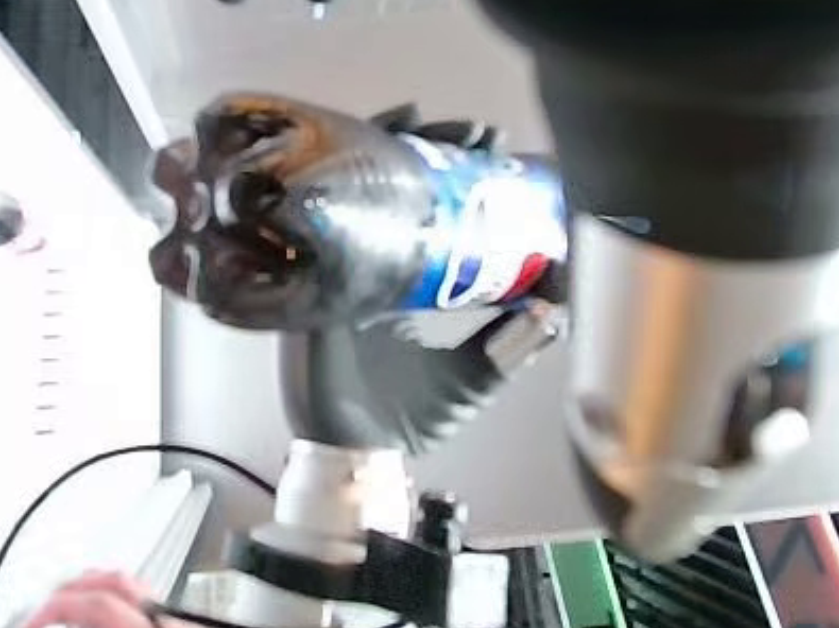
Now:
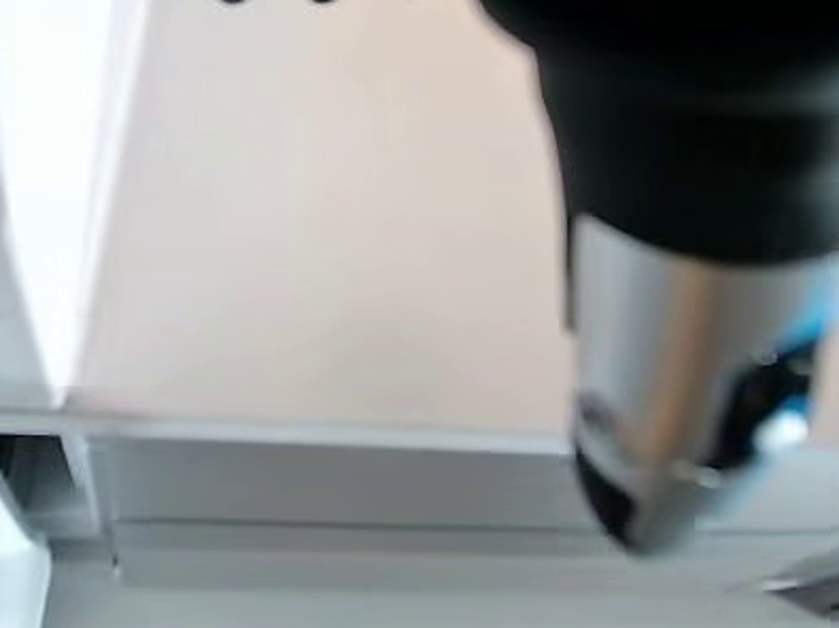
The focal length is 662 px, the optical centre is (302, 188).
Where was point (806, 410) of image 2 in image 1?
on the gripper
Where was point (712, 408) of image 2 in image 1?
on the gripper
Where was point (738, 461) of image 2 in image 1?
on the gripper
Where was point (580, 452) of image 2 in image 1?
on the gripper
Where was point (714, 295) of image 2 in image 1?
on the gripper
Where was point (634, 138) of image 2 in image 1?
on the gripper
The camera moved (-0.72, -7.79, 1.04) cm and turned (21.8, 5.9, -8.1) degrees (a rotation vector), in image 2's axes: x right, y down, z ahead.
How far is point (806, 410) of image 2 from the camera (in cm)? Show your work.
In image 1: it moves with the camera, so can't triangulate
Depth ≈ 7.6 cm
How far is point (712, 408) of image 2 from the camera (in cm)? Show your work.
In image 1: it moves with the camera, so can't triangulate
Depth ≈ 7.6 cm
